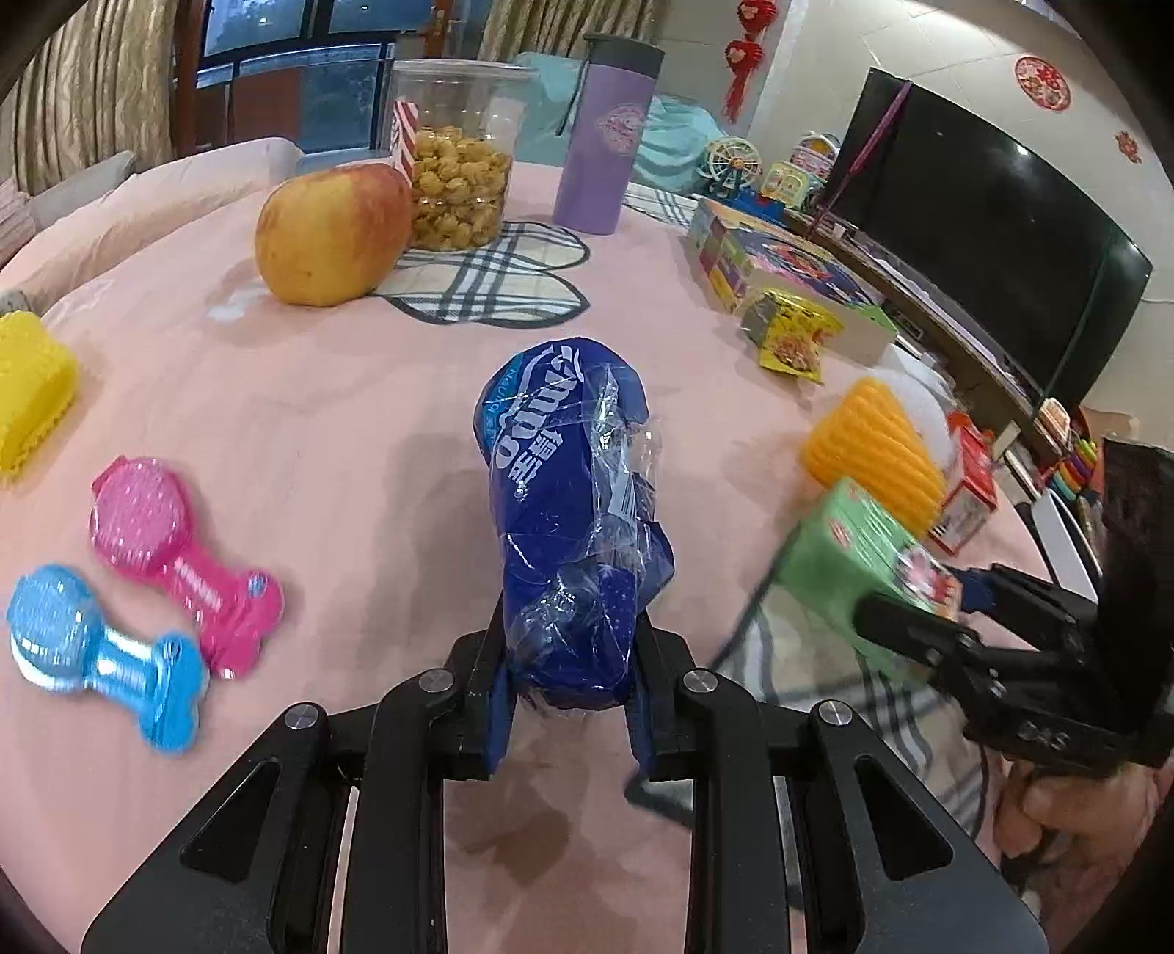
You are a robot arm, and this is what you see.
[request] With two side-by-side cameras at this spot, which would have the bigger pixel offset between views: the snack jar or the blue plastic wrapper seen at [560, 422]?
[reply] the blue plastic wrapper
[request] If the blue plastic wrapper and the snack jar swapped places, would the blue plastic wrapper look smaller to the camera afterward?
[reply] yes
